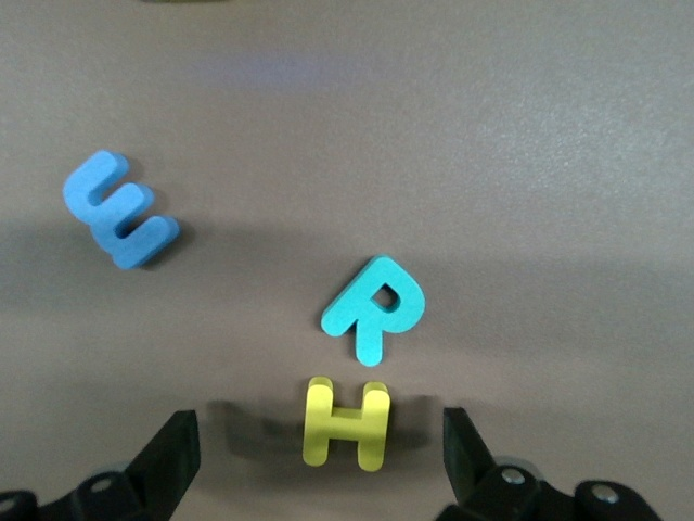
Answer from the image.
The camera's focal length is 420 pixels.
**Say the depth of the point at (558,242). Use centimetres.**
14.7

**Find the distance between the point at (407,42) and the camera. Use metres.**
0.140

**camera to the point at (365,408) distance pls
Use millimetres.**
149

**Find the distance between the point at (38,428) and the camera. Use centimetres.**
16.2

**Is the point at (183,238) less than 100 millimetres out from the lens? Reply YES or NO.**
NO

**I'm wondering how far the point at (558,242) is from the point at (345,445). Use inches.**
4.3

